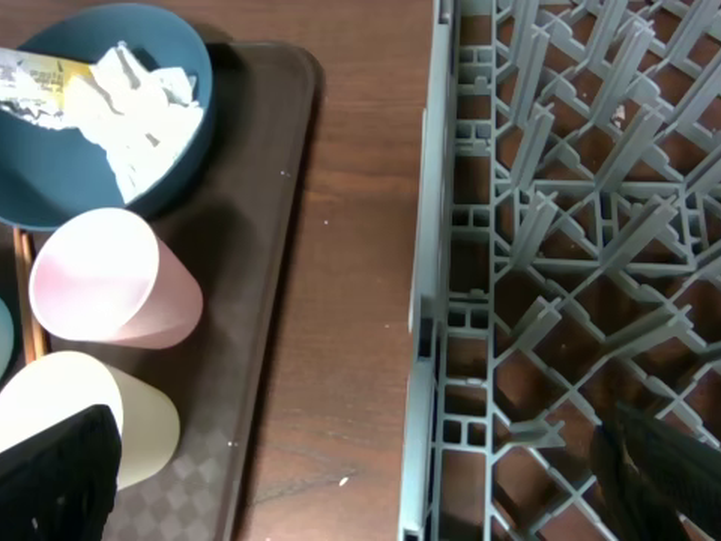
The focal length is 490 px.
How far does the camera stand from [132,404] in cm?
25.2

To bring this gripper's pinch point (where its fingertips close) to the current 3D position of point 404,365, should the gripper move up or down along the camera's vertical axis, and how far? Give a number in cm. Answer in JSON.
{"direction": "down", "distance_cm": 2.6}

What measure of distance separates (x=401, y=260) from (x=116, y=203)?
0.23 m

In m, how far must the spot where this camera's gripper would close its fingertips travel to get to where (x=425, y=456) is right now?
0.11

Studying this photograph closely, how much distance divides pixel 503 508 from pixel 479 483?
0.02 meters

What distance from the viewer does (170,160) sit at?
0.36 meters

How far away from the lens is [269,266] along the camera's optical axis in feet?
1.12

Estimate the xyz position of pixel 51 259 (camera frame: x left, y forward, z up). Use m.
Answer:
(0.174, 0.269, 0.006)

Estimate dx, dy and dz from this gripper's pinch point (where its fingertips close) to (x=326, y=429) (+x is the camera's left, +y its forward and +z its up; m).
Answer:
(0.018, 0.208, -0.064)

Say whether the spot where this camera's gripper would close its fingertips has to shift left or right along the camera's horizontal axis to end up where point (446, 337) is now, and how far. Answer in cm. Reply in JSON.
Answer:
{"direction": "right", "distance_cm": 5.4}

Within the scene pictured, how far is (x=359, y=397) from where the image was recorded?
306mm

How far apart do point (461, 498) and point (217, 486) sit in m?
0.15

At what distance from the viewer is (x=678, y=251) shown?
0.968 ft

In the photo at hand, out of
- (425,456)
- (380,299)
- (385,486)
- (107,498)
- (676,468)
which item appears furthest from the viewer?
(380,299)

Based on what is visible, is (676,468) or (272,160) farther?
(272,160)

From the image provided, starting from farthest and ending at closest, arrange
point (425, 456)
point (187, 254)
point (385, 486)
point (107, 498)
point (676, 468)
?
point (187, 254)
point (385, 486)
point (425, 456)
point (107, 498)
point (676, 468)

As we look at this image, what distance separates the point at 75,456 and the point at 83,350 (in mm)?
298

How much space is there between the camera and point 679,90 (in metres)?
0.34

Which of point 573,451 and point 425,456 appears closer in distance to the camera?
point 425,456

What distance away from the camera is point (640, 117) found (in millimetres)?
250

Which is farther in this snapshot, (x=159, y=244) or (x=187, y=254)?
(x=187, y=254)

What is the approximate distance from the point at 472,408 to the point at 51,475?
0.24 metres

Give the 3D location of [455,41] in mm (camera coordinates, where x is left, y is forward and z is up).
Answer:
(-70, 358, 168)

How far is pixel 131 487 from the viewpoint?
30.4 cm

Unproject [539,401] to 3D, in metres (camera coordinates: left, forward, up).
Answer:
(-0.105, 0.288, -0.077)

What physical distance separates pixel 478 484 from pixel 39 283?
27.0 cm

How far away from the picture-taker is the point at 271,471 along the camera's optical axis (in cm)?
29.8
